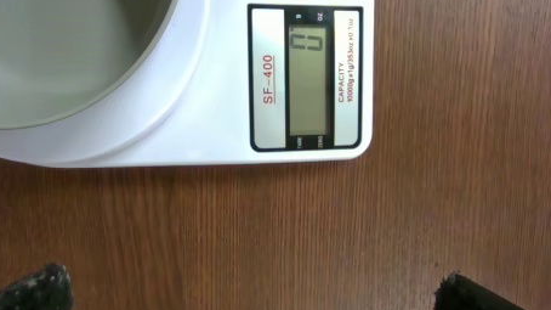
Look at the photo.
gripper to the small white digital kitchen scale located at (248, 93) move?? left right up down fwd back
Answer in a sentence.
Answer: You'd move 6 mm to the left, 16 mm up and 109 mm forward.
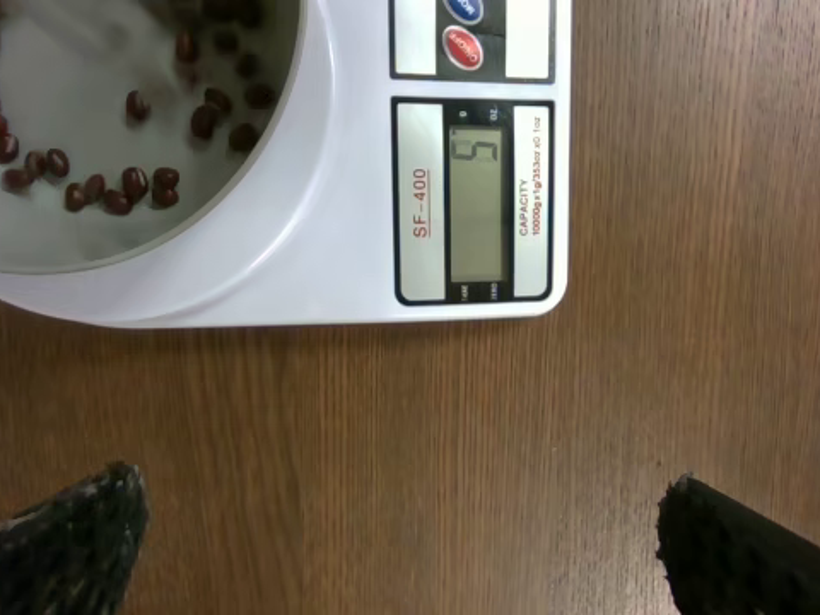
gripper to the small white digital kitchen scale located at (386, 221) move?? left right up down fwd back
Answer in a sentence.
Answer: You'd move 8 mm to the left, 17 mm up and 108 mm forward.
